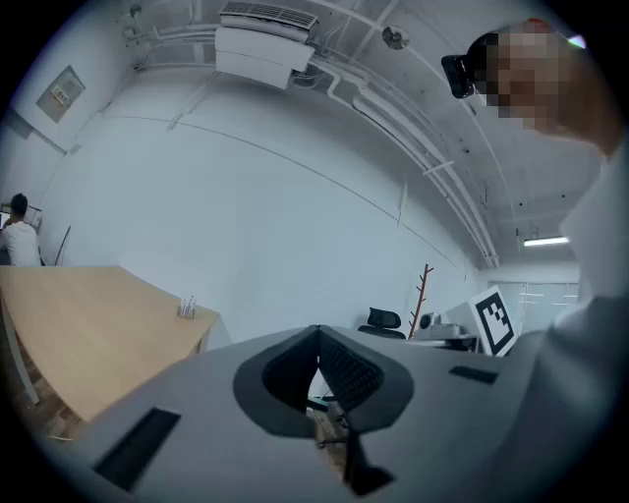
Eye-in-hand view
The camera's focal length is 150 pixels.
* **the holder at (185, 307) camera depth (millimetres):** 682
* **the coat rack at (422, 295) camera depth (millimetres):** 1385
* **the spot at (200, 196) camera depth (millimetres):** 934
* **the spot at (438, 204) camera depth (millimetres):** 2041
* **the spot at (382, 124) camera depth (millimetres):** 1114
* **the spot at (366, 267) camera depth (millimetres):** 1412
